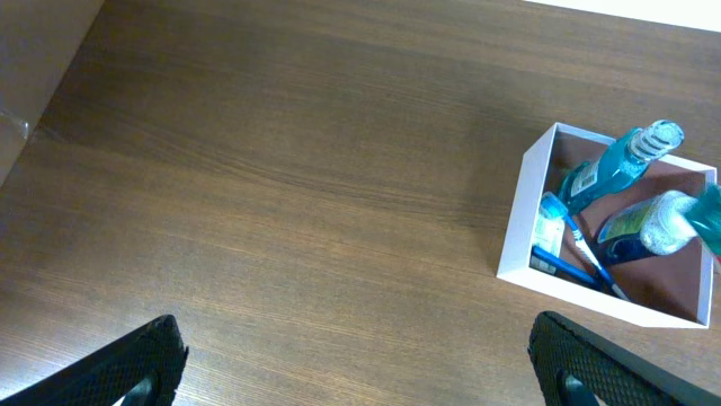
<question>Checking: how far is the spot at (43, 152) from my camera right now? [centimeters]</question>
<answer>Around 54 cm</answer>
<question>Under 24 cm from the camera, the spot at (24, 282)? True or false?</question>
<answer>False</answer>
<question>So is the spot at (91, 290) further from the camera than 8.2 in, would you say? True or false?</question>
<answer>True</answer>
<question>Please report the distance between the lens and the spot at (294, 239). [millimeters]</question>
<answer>Around 498 mm</answer>
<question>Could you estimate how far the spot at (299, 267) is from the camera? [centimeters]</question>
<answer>Around 49 cm</answer>
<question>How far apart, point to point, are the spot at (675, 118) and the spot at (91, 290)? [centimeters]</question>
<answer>Around 87 cm</answer>
